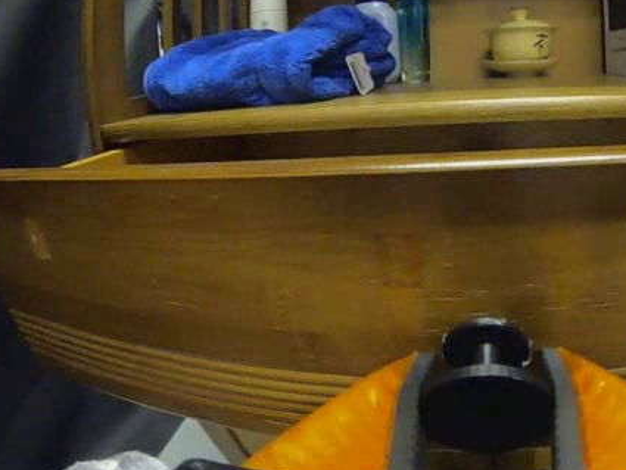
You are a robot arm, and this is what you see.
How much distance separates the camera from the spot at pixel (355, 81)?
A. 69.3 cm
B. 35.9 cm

B

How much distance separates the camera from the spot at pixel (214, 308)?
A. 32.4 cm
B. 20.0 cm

B

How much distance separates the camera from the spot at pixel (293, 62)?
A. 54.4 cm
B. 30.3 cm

B

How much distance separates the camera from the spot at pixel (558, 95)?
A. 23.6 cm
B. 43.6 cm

A

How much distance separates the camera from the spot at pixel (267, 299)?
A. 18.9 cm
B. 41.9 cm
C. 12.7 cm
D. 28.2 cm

A

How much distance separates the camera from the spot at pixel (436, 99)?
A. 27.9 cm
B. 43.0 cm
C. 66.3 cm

A

